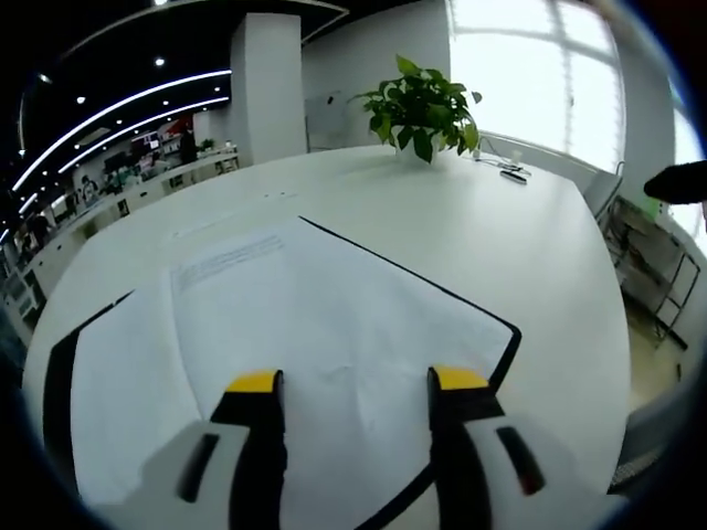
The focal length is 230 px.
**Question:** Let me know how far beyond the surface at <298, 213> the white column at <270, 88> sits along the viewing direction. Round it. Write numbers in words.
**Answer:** one hundred sixty-two centimetres

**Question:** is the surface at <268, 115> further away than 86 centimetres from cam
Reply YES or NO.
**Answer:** YES

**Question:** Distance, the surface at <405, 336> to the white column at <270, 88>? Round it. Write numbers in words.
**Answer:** two hundred ninety-three centimetres

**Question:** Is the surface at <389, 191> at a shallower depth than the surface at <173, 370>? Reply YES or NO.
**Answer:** NO

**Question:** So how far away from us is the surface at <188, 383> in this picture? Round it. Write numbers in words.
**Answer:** ten centimetres

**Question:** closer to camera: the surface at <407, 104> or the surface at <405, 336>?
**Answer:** the surface at <405, 336>

